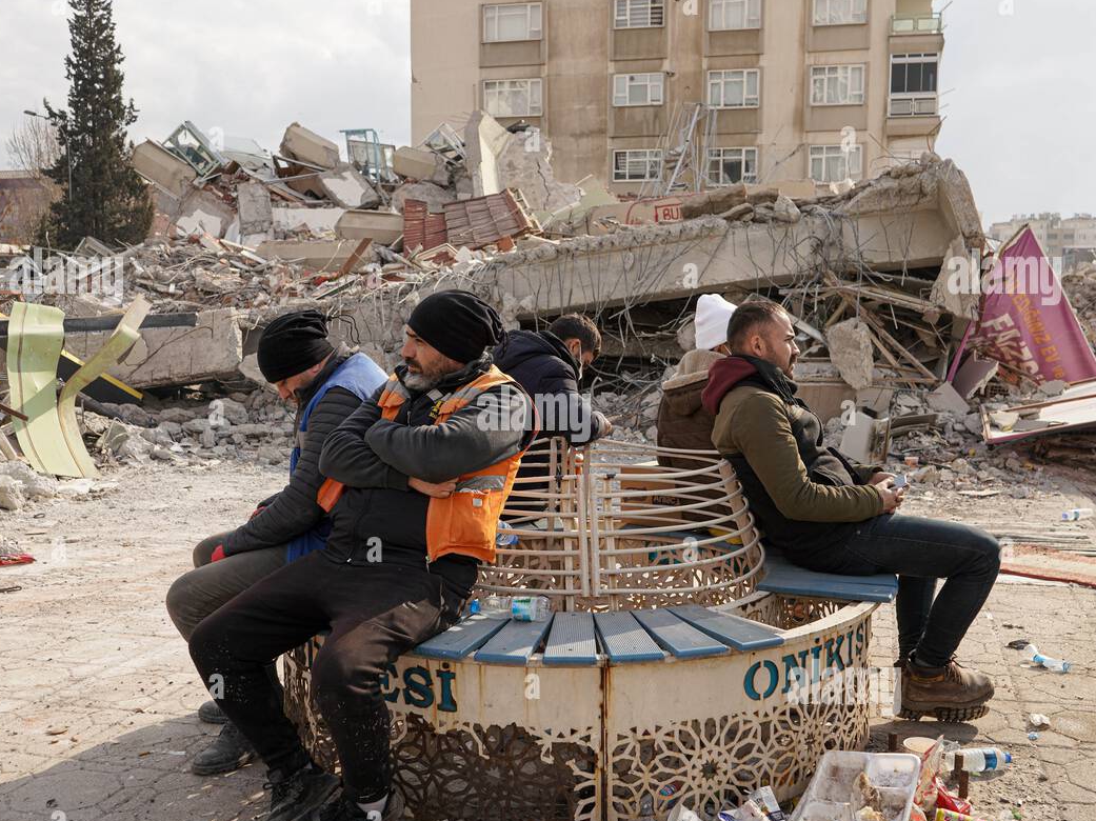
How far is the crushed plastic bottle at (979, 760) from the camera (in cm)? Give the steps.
Opposite edges: (954, 761), (1011, 759)
Real size ~ 20.0 cm
Apparent size = sqrt((1011 - 954)**2 + (761 - 759)**2) = 57 px
Focal length ~ 990 px
Distance from the camera = focal length * real size / apparent size = 990 * 20.0 / 57 = 347.4 cm
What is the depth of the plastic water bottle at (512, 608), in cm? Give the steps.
Opposite edges: (480, 608), (551, 609)
Real size ~ 23.3 cm
Apparent size = sqrt((551 - 480)**2 + (609 - 608)**2) = 71 px
Distance from the camera = focal length * real size / apparent size = 990 * 23.3 / 71 = 324.9 cm
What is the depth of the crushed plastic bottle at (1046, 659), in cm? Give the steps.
Opposite edges: (1027, 650), (1069, 671)
Real size ~ 21.5 cm
Apparent size = sqrt((1069 - 1027)**2 + (671 - 650)**2) = 47 px
Distance from the camera = focal length * real size / apparent size = 990 * 21.5 / 47 = 452.9 cm
